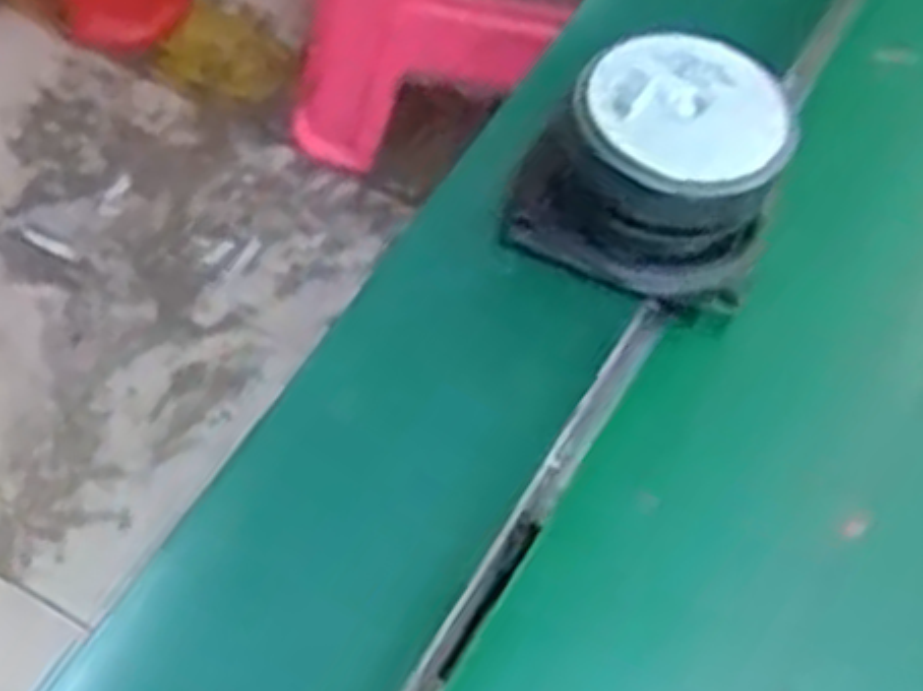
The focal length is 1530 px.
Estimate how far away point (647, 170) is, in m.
0.29
